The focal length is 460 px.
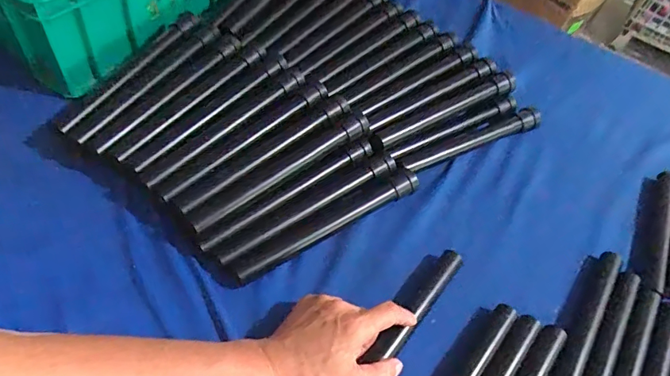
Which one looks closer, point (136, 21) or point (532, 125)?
point (136, 21)

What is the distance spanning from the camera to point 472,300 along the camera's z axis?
1.685ft

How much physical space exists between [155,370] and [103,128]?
1.003ft

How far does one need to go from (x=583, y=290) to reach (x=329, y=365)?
1.039 ft

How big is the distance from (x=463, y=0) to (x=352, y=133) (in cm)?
47.3

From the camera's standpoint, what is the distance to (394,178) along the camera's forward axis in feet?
1.830

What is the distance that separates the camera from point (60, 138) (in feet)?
1.671

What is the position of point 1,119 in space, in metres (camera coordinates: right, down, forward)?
(-0.413, -0.085, 0.564)

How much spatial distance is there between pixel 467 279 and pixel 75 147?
18.33 inches

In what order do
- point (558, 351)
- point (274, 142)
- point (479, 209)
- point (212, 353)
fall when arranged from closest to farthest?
point (212, 353)
point (558, 351)
point (274, 142)
point (479, 209)

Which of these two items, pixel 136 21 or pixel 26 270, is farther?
pixel 136 21

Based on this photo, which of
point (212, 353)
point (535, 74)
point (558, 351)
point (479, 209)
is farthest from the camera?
point (535, 74)

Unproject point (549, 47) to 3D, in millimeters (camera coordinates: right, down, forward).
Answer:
(386, -252, 818)

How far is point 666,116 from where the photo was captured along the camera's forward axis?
2.525 ft

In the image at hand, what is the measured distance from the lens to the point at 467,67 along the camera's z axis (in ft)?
2.160

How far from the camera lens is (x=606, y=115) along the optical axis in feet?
2.373

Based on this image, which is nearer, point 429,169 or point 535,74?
point 429,169

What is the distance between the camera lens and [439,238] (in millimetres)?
558

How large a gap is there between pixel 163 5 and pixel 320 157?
322mm

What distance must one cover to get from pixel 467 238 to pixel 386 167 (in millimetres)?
134

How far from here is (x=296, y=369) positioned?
37.6 cm

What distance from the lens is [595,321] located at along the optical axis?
1.587 feet

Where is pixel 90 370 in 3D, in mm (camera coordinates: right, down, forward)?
(-158, 118, 294)
